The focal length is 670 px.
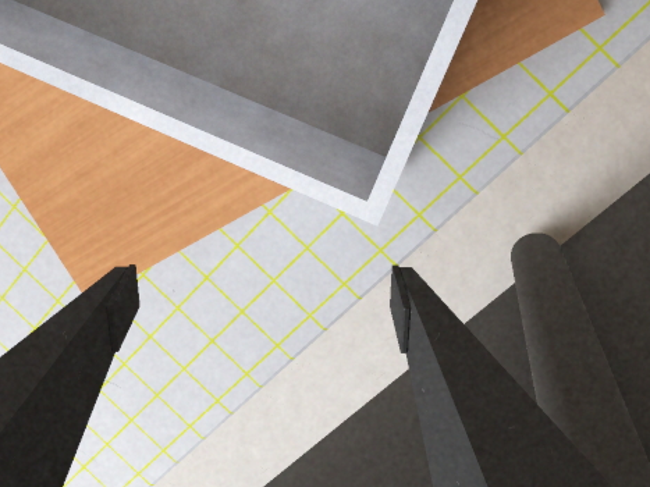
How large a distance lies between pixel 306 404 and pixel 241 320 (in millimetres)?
1144

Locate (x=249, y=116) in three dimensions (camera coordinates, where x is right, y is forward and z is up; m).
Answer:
(-0.032, 0.284, 0.054)

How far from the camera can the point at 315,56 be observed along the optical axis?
0.987ft

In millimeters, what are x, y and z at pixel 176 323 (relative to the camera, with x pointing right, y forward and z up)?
(-81, 365, -44)

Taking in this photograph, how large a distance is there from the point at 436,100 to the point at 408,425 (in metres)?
0.941

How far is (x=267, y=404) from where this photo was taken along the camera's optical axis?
58.19 inches

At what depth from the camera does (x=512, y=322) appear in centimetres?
114.8

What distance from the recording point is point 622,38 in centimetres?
28.1

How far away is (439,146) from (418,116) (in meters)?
0.088

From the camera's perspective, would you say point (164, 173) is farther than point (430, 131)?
Yes

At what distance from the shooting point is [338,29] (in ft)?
0.969

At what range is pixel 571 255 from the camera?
46.18 inches

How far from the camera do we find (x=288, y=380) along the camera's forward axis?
144.9cm

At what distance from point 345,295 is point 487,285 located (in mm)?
1005

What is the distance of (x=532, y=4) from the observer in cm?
28.1
